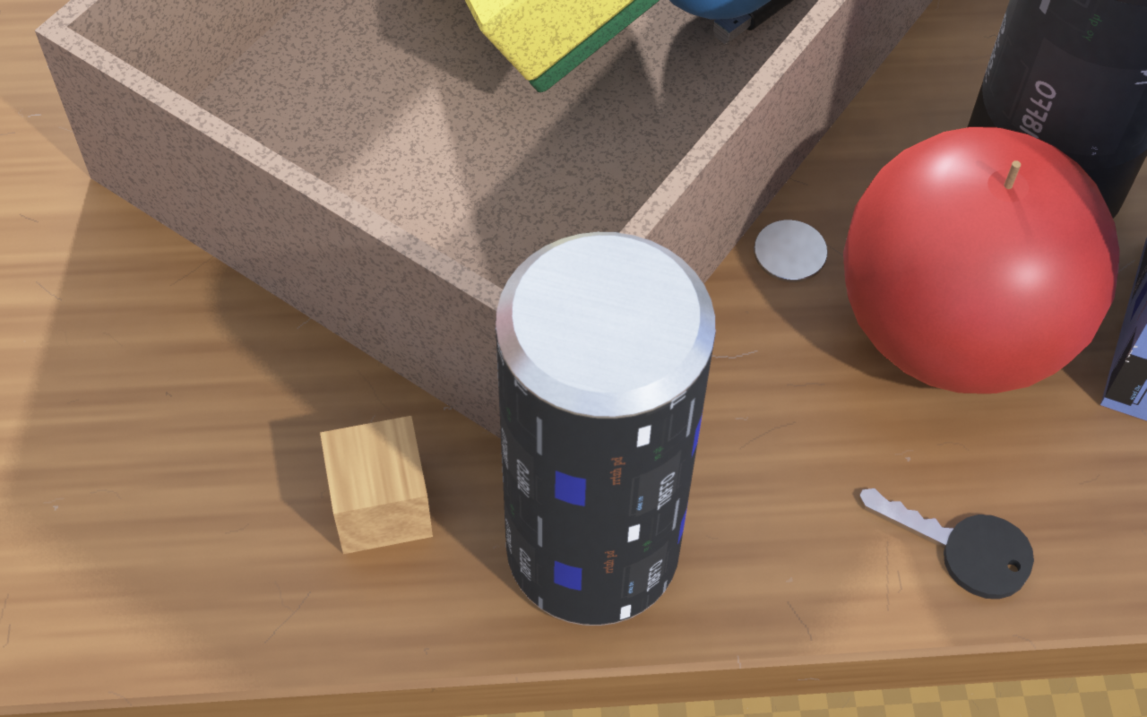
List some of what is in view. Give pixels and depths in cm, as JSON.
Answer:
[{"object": "key", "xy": [967, 547], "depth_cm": 50.8}, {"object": "can", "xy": [599, 420], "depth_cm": 38.7}]

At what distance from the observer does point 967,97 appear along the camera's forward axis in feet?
1.99

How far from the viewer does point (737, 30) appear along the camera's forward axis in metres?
0.61

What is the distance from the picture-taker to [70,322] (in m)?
0.55

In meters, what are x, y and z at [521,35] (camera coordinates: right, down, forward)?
(-0.017, -0.107, 0.548)

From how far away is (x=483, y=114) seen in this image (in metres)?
0.60

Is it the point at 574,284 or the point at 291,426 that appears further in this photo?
the point at 291,426

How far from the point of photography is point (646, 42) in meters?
0.61

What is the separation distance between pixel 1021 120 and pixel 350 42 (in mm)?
244

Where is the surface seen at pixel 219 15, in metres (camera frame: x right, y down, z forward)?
(-0.125, -0.121, 0.585)

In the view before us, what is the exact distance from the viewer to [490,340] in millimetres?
481

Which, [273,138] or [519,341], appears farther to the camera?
[273,138]

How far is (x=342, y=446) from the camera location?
49.6 centimetres

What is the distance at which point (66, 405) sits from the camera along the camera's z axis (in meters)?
0.53

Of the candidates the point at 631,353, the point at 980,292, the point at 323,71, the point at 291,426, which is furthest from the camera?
the point at 323,71

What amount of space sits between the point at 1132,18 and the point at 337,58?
0.921 ft

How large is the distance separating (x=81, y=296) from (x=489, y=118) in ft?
0.51

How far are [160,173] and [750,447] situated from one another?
21.2 cm
